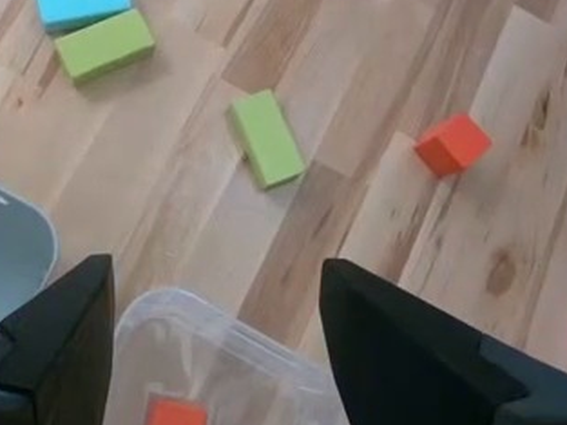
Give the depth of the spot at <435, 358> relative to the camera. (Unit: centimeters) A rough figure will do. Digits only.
7
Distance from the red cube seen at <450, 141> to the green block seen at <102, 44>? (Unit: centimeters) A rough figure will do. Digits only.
24
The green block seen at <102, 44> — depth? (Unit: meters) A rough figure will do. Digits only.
0.37
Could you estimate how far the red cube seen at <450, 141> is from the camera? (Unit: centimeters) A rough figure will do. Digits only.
41
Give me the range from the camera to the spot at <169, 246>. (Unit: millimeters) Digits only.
373
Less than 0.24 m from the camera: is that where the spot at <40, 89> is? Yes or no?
No
